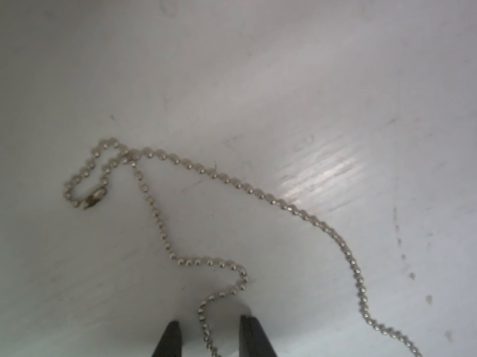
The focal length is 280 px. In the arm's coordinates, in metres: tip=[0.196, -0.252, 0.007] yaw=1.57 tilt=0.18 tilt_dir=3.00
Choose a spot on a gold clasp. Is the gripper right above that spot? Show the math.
Gold clasp: pixel (99, 192)
Going straight down, the gripper lands at: (214, 329)
Offset right in the picture ≈ -0.033 m
Offset up in the picture ≈ 0.048 m
Picture right, in the arm's axes = (cos(yaw), sin(yaw)) = (cos(1.57), sin(1.57)) = (0.001, 1.000)
Picture up, in the arm's axes = (-sin(yaw), cos(yaw)) = (-1.000, 0.001)
Move = offset right * picture right + offset up * picture up = -0.033 * (0.001, 1.000) + 0.048 * (-1.000, 0.001) = (-0.048, -0.033) m
New position = tip + move = (0.196, -0.252) + (-0.048, -0.033) = (0.148, -0.285) m
Length of the move = sqrt((-0.048)^2 + (-0.033)^2) = 0.058 m
Lined up (within 0.02 m)? 0.058 >= 0.02, so no
